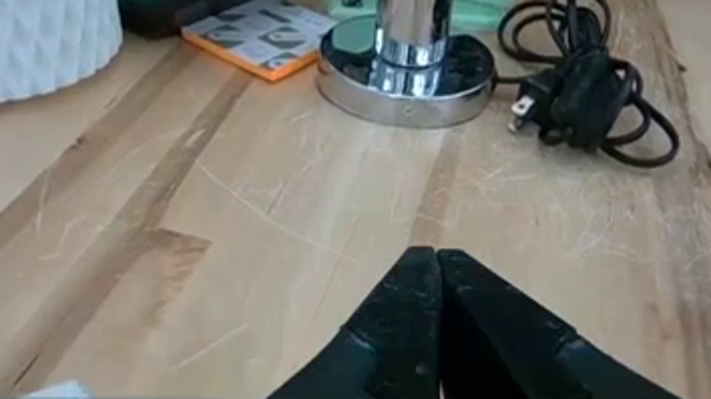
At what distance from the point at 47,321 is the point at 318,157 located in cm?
13.5

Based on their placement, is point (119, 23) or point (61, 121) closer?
point (61, 121)

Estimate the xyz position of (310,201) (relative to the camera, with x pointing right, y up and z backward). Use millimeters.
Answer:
(-20, -1, -283)

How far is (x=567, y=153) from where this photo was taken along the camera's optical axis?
324mm

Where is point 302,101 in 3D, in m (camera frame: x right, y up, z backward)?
(-0.028, 0.052, -0.342)

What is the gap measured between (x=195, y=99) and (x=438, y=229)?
0.486 feet

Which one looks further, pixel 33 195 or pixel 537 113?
pixel 537 113

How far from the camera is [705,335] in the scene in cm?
24.2

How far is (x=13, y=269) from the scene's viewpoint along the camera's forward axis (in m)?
0.24

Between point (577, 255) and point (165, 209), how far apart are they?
0.565 ft

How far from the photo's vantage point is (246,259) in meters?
0.26

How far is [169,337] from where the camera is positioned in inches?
8.89

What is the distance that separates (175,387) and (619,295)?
16.8cm

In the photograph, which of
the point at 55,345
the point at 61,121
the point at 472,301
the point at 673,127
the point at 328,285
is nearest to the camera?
the point at 472,301

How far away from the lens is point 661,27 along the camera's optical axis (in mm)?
446

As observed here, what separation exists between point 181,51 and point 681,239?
279 millimetres

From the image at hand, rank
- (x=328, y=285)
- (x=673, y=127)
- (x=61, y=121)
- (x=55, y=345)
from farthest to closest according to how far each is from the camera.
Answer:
(x=673, y=127), (x=61, y=121), (x=328, y=285), (x=55, y=345)

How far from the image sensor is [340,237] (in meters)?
0.27

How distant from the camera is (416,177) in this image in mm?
302

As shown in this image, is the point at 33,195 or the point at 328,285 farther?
the point at 33,195

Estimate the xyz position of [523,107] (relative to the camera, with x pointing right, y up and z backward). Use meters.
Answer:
(0.084, 0.047, -0.326)

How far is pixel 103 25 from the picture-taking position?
0.33 m
